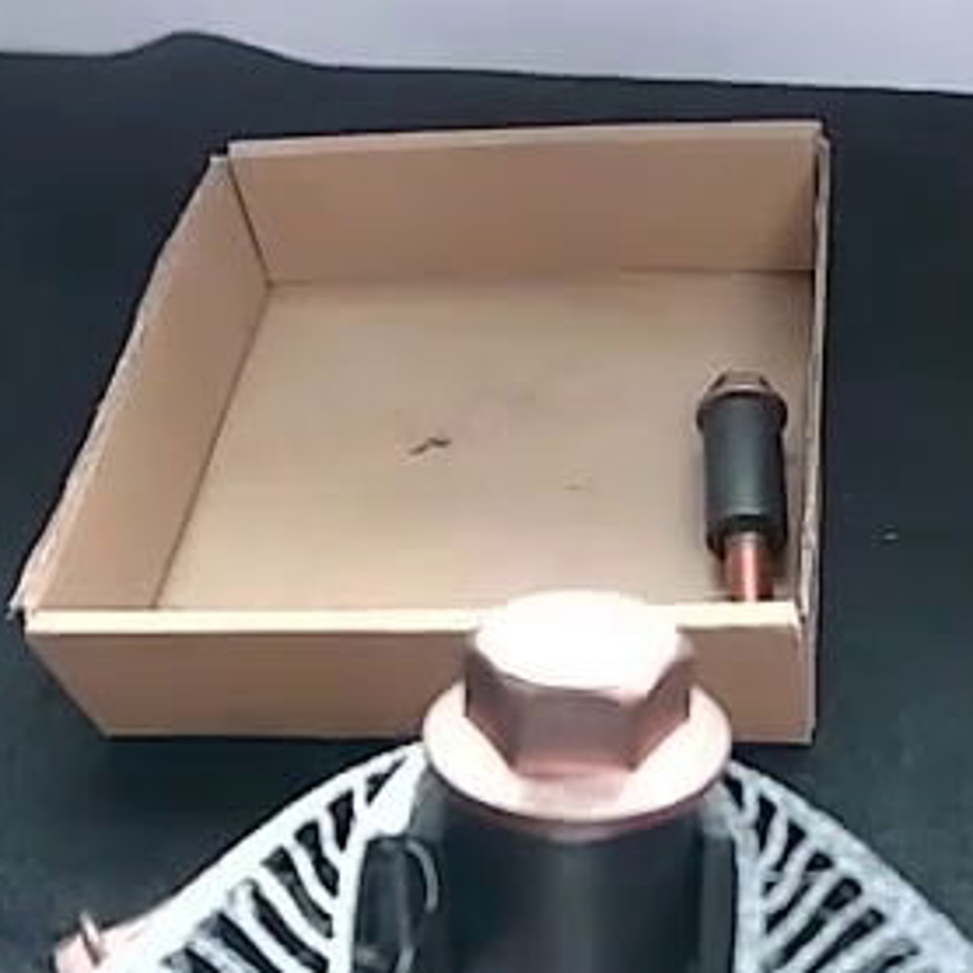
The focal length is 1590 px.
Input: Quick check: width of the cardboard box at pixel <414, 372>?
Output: It's about 0.165 metres across.
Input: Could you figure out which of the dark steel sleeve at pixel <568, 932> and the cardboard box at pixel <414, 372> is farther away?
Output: the cardboard box
